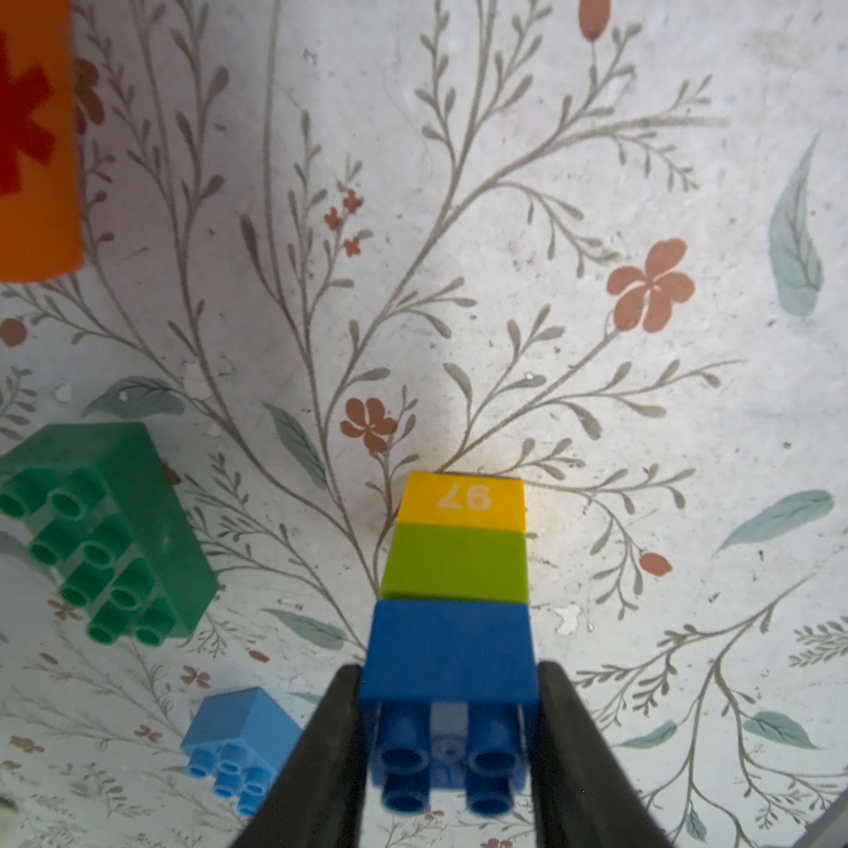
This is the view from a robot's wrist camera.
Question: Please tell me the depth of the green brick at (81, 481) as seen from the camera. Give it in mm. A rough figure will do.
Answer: 117 millimetres

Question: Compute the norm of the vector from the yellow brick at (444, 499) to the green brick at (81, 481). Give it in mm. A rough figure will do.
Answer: 89 millimetres

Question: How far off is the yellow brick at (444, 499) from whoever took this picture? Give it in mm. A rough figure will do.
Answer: 118 millimetres

